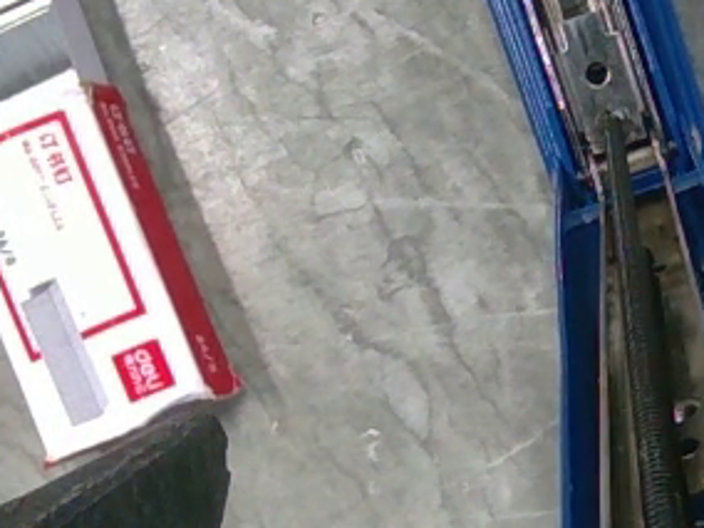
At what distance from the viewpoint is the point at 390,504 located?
224mm

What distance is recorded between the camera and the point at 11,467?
0.817 feet

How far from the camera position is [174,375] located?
21.7 centimetres

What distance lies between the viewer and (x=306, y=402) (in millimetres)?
228

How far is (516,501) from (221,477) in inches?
3.18

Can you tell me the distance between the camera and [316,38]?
22.4 centimetres

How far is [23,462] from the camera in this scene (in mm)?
248

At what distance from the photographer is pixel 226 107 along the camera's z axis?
0.230 meters

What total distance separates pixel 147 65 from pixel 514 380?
100 millimetres

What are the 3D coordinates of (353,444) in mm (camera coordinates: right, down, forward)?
(1, 38, 226)

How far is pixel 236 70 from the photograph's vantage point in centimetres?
22.9

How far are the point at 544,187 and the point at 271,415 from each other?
0.074m

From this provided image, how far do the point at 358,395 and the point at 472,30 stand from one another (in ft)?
0.254

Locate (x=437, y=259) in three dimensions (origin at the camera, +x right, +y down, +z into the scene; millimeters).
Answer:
(18, -1, 218)

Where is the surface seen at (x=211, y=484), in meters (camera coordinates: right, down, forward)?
(-0.019, 0.030, 0.152)

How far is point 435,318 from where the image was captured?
0.219m
